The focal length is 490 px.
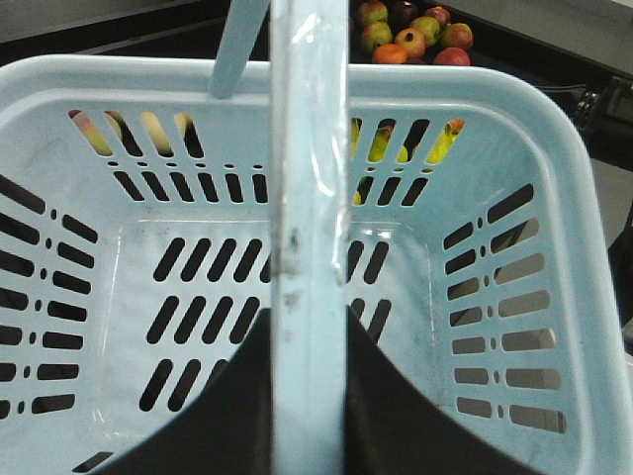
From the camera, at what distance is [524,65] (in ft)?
3.761

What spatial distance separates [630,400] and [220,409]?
0.169m

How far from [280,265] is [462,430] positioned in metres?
0.038

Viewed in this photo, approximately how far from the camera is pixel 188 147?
0.892 ft

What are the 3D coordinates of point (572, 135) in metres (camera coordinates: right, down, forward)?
(0.112, -0.034, 0.207)

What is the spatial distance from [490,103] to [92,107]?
7.12 inches

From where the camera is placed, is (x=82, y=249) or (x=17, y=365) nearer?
(x=17, y=365)

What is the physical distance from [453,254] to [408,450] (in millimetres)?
263

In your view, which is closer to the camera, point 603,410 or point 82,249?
point 603,410

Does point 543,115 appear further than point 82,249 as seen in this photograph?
No

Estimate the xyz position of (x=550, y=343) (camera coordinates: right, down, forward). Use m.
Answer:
(0.106, 0.055, 0.213)

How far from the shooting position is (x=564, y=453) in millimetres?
194

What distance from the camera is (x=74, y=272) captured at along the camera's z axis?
291 mm

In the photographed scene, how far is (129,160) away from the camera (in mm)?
275

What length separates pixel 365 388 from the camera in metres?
0.078

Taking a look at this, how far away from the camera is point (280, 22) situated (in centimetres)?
9.7

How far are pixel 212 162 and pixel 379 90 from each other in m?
0.103

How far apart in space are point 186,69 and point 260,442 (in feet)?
0.582

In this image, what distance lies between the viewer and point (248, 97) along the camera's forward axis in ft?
0.721

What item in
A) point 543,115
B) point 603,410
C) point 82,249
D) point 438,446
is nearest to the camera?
point 438,446

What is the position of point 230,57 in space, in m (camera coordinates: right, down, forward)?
(-0.028, -0.061, 0.187)

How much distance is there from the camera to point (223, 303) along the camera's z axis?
13.01 inches

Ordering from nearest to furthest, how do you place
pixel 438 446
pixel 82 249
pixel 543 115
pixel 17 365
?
pixel 438 446
pixel 543 115
pixel 17 365
pixel 82 249
